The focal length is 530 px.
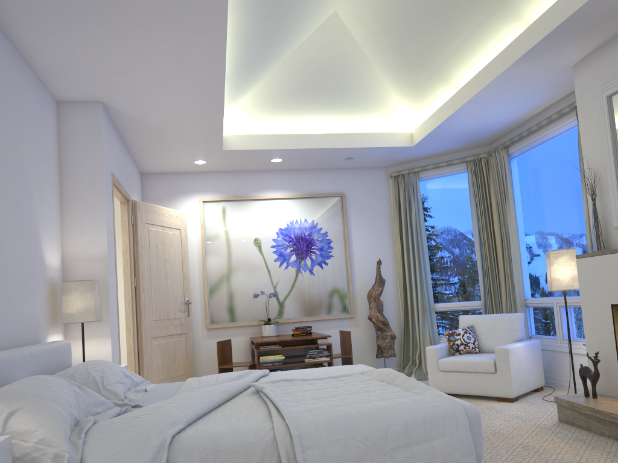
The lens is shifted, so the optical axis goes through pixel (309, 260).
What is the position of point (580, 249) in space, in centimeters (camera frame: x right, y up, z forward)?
(233, 9, 459)

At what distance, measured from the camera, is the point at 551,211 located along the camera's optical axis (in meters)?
4.94

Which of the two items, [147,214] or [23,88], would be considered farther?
[147,214]

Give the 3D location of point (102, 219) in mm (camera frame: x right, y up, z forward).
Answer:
(-1471, 293, 3814)

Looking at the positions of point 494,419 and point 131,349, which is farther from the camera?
point 131,349

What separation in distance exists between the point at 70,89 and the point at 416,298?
4.12m

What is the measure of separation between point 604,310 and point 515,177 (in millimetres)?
2285

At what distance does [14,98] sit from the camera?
297 cm

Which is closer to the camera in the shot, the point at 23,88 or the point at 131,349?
the point at 23,88

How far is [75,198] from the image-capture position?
379cm

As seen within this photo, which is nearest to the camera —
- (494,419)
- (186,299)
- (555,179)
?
(494,419)

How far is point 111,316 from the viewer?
3806mm

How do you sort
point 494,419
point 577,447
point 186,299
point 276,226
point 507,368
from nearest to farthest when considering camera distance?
1. point 577,447
2. point 494,419
3. point 507,368
4. point 186,299
5. point 276,226

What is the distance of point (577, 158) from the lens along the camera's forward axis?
4.56 meters

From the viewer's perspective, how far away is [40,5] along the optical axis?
2.66 metres

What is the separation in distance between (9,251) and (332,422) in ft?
6.44

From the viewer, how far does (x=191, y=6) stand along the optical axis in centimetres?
276

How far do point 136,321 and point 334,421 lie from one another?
11.4ft

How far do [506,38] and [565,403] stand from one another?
2612mm

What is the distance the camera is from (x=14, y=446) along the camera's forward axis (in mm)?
1645

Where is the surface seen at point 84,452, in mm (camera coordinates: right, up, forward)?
(-718, -615, 1708)

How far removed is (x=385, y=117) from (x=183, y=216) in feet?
7.86

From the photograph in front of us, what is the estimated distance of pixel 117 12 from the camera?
2.77m
